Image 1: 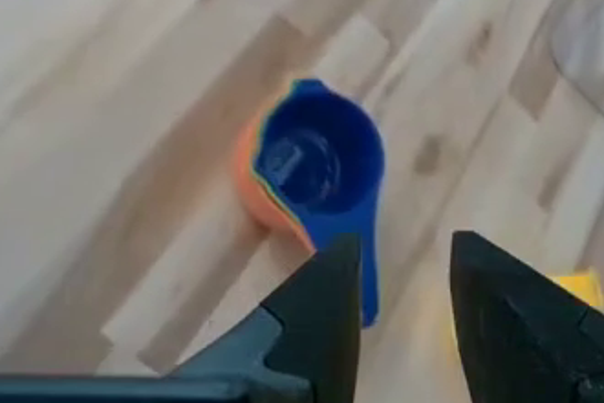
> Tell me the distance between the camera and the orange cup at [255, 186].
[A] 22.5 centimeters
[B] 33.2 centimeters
B
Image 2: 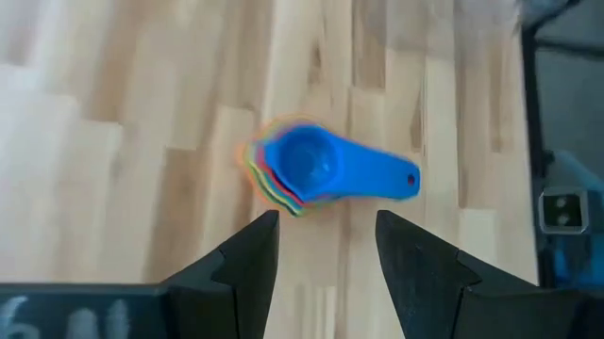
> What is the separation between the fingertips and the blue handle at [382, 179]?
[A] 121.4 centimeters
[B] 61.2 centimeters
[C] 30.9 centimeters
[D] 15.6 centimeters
D
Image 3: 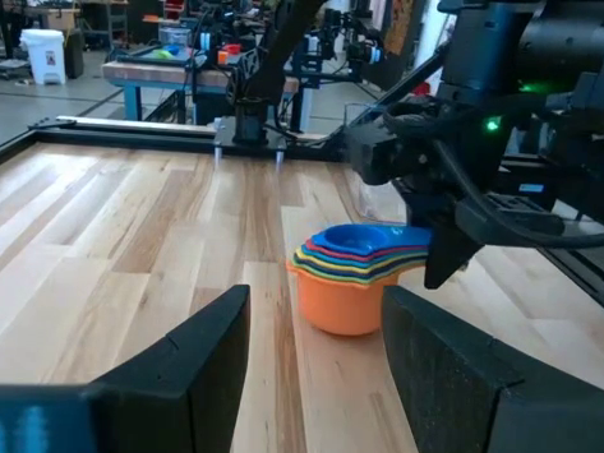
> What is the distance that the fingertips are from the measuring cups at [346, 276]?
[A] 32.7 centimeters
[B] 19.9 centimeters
B
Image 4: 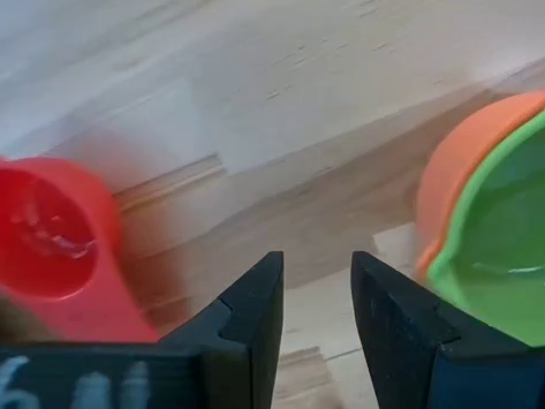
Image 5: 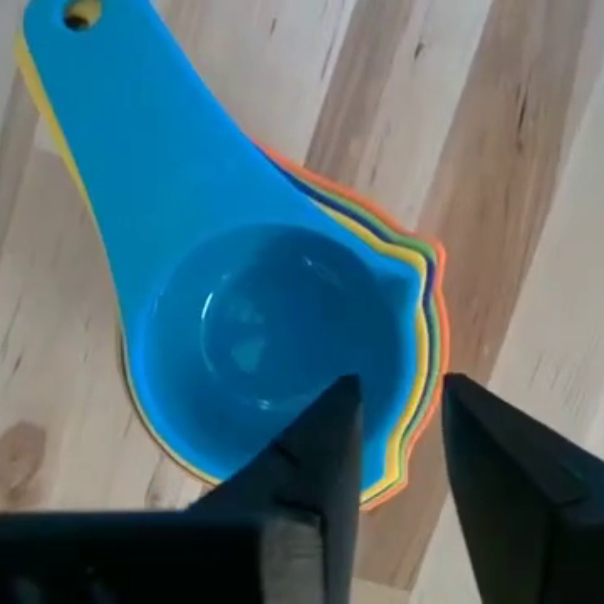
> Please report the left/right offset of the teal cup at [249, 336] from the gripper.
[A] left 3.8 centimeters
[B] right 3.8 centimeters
A
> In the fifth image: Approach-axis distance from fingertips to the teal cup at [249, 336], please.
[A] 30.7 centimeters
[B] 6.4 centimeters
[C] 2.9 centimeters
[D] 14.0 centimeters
C
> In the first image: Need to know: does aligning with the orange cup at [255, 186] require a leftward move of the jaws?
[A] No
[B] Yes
B
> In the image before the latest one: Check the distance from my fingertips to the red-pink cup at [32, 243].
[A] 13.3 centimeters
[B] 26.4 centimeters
A
